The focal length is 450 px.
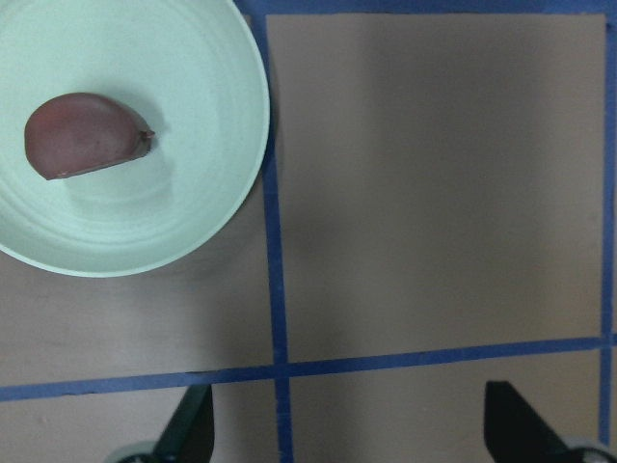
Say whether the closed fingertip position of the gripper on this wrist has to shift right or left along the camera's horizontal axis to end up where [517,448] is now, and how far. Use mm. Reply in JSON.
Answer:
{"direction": "right", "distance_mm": 45}

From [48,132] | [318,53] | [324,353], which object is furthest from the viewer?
[324,353]

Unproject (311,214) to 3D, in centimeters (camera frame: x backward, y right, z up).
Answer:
(-29.7, -0.1, 1.1)

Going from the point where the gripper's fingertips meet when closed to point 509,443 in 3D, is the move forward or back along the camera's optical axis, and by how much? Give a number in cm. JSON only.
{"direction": "back", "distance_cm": 3.3}

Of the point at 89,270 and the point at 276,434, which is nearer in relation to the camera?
the point at 89,270

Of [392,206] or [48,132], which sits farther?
[392,206]

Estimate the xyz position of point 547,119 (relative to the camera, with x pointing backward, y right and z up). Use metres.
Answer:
(-0.308, 0.162, 0.077)

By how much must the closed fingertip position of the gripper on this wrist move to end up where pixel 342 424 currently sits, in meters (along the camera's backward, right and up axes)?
(-0.154, 0.009, -0.078)

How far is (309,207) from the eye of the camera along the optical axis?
0.974 feet

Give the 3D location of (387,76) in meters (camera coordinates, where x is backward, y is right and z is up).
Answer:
(-0.293, 0.049, 0.101)

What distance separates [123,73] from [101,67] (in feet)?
0.044

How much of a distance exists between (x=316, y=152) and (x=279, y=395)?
16.8 cm

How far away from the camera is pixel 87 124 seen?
23.8 cm

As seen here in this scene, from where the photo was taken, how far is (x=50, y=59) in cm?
26.8

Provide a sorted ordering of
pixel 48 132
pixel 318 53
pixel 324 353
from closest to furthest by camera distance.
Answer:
pixel 48 132, pixel 318 53, pixel 324 353

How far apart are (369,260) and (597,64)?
0.686ft

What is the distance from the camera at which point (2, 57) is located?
0.868 ft

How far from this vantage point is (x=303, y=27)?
285mm

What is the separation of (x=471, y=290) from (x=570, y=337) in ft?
0.279

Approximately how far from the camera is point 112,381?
29.4cm

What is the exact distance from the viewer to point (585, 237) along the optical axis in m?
0.320

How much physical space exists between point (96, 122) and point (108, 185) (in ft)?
0.170

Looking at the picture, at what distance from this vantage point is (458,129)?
0.302m

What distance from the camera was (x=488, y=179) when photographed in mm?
308

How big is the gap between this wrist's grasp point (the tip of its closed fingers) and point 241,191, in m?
0.144

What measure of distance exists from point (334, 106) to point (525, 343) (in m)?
0.218

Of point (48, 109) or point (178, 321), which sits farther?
point (178, 321)
